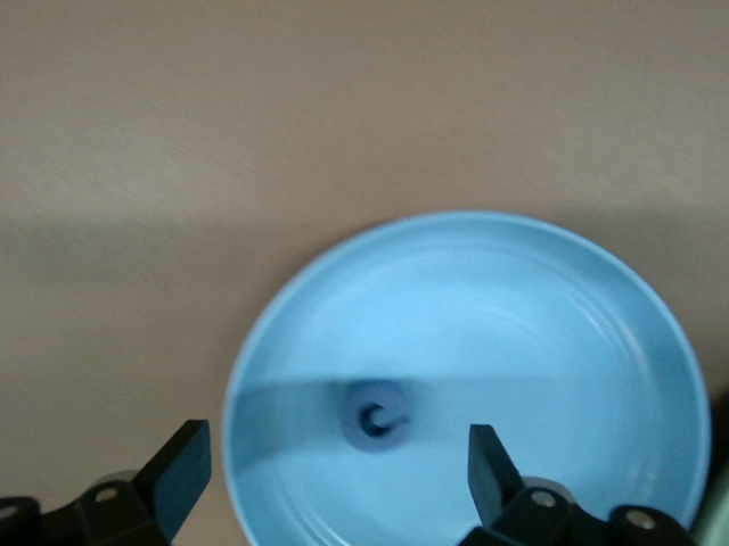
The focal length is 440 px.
<question>What distance is point (188,315) from the camera at?
[A] 366 mm [B] 202 mm</question>
<answer>[B] 202 mm</answer>
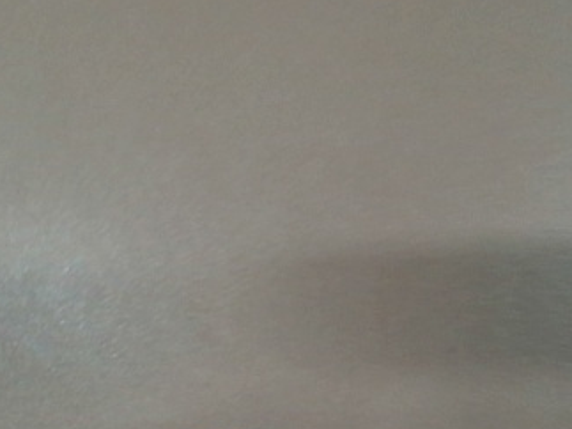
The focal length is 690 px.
<question>What distance is point (541,296) from the camera at?
[A] 166 mm [B] 1003 mm [C] 302 mm [D] 550 mm</question>
<answer>[A] 166 mm</answer>
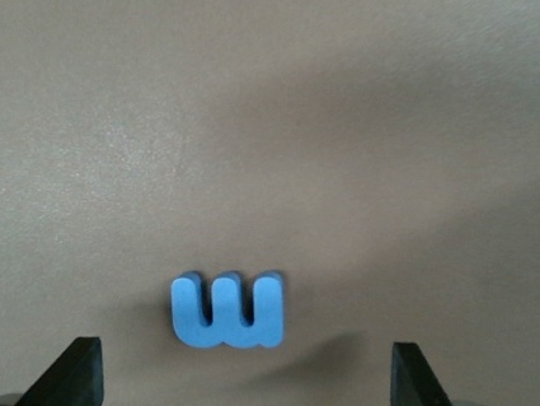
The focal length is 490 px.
<question>What distance is point (304,392) from the camera at?
[A] 592 mm [B] 323 mm [C] 176 mm [D] 1086 mm</question>
<answer>[C] 176 mm</answer>
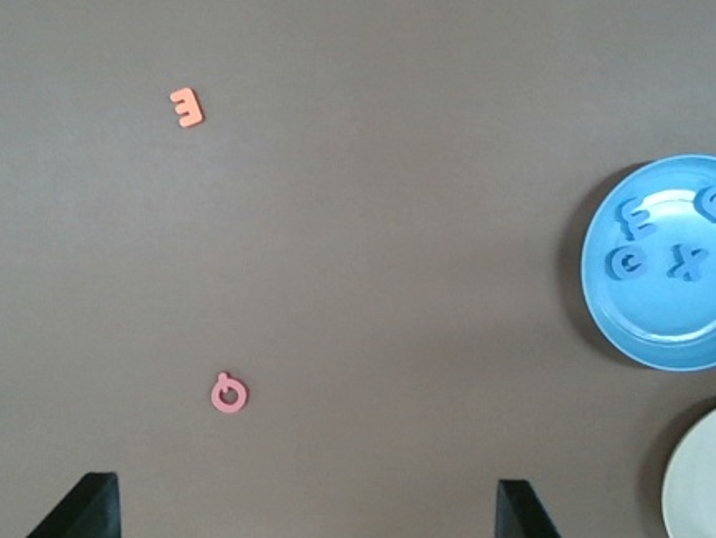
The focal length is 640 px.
<question>What distance is point (361,70) from the camera at?
[A] 1257 mm [B] 581 mm</question>
<answer>[B] 581 mm</answer>
